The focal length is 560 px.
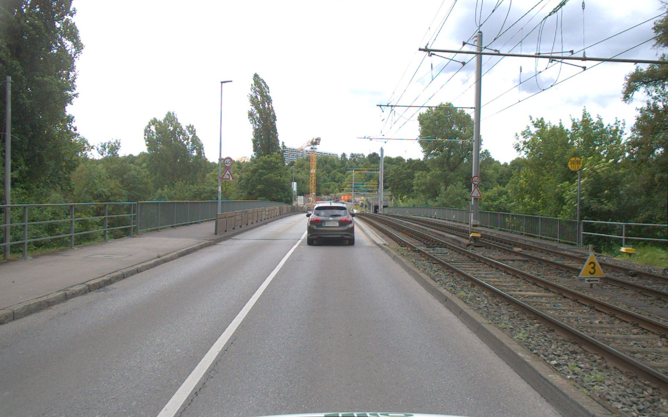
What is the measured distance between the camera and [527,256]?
17.5 m

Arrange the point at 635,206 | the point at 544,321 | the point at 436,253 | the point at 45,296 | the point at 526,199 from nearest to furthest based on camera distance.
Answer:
1. the point at 544,321
2. the point at 45,296
3. the point at 436,253
4. the point at 635,206
5. the point at 526,199

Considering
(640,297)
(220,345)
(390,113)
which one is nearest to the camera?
(220,345)

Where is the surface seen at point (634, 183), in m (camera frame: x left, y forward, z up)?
(-11.46, 21.82, 0.81)

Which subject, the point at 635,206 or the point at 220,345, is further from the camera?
the point at 635,206

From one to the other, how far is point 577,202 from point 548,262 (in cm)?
749

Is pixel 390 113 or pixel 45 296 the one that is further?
pixel 390 113

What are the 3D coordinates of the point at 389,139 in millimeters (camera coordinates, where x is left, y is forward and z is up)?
(-3212, 35888, 4010)

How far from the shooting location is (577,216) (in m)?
22.7

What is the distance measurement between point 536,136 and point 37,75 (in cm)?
2410

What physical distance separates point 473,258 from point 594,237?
8.15 metres

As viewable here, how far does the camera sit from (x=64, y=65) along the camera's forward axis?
61.8 feet

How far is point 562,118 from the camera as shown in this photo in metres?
28.3

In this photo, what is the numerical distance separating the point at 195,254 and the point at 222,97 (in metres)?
20.8

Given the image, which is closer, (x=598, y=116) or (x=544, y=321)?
(x=544, y=321)

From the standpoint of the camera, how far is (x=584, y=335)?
6.75m

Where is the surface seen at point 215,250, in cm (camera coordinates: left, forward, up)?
(401, 1811, -140)

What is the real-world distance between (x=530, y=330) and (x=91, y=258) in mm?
10836

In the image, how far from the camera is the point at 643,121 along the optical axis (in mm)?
22065

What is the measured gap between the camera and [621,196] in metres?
21.5

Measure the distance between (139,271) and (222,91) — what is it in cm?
2474

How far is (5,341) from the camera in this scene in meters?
6.59

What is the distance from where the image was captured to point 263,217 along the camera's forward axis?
37.9 m
